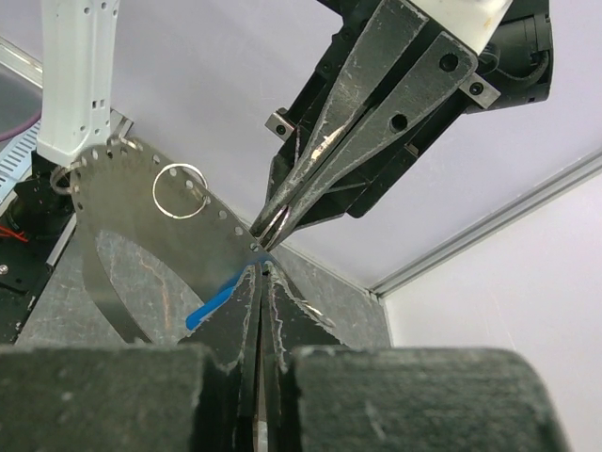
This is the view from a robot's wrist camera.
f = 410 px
What's farther from the viewpoint: point (142, 41) or point (490, 289)?
[1] point (490, 289)
[2] point (142, 41)

1

From point (70, 203), how far is point (142, 41)?
[1] 14 inches
[2] 26 inches

1

i need the depth for point (152, 29)
[1] 16 inches
[2] 10 inches
[3] 25 inches

3

depth from camera for point (246, 208)
[1] 17 inches
[2] 35 inches

2

how far is point (490, 289) from point (246, 208) in real life
[1] 21 inches
[2] 33 inches

1

